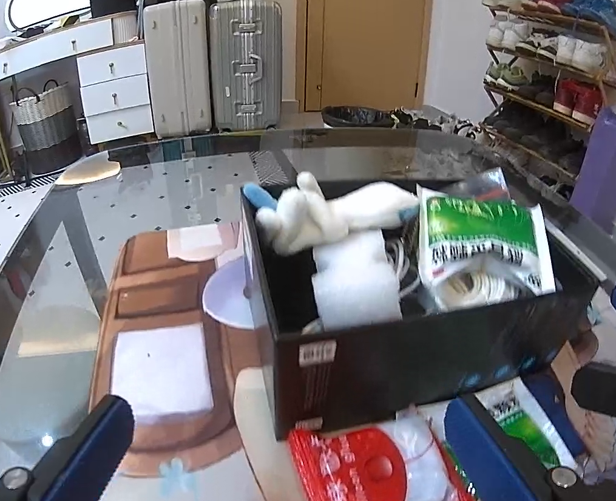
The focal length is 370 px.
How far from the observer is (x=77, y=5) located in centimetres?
143.1

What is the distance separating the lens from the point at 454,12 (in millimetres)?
1934

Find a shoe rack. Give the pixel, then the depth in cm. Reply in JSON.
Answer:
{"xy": [547, 62], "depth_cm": 117.3}

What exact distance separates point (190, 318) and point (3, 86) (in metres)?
2.296

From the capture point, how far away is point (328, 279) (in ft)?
0.547

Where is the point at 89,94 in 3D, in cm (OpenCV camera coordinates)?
(-104.7, -79.6, 148.7)

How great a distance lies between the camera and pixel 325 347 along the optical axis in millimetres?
125

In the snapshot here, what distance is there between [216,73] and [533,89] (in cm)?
147.3

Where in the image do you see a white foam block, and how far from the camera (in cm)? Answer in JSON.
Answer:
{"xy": [353, 286], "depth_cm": 16.5}

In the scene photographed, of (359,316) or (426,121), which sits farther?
(426,121)

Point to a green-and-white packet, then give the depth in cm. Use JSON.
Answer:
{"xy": [480, 244], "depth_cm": 17.6}

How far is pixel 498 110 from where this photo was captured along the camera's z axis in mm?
1665

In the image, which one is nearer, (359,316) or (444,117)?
(359,316)

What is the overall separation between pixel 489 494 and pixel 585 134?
173.9 cm

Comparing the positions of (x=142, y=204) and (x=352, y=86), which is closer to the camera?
(x=142, y=204)

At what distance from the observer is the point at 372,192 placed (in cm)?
21.0

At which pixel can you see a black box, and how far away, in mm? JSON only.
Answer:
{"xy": [389, 365], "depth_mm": 142}

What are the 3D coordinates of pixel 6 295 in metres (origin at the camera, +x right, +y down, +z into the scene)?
(-0.251, 0.030, 0.236)

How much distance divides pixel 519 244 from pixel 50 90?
2.036 metres

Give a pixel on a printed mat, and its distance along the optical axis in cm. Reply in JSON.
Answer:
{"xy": [171, 371], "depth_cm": 18.8}

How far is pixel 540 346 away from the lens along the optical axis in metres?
0.174

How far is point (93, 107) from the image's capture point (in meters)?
1.533

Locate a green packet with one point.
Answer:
[523, 432]
